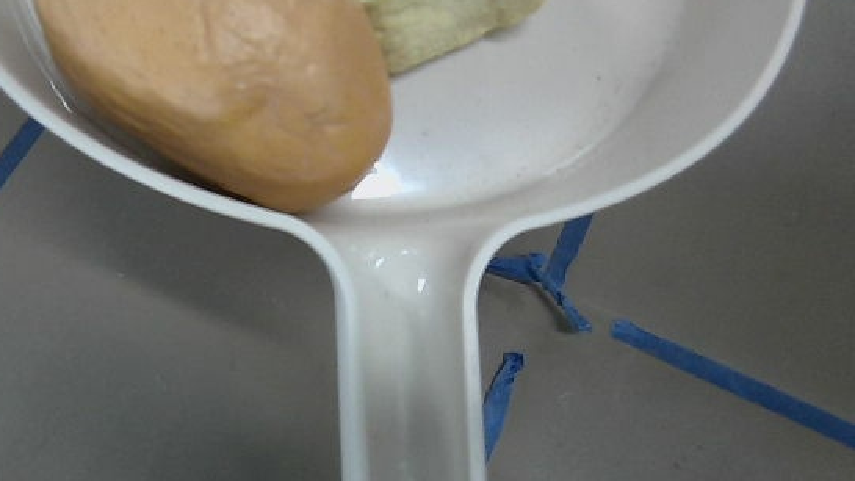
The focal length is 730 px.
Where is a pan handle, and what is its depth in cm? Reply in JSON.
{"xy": [407, 340], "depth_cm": 15.1}
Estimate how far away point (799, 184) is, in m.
0.332
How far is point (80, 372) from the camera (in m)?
0.291
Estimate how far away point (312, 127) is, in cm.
17.0
